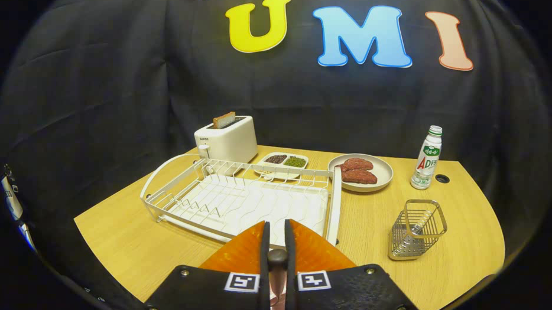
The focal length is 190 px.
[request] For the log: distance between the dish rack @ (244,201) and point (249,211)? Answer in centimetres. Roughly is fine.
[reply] about 5 centimeters
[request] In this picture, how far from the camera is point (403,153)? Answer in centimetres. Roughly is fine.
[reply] about 65 centimeters
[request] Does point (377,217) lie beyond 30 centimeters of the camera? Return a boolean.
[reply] true
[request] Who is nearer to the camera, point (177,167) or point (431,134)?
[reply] point (431,134)
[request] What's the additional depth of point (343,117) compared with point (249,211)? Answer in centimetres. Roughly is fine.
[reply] about 25 centimeters
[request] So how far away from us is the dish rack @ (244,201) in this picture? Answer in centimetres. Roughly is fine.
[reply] about 47 centimeters
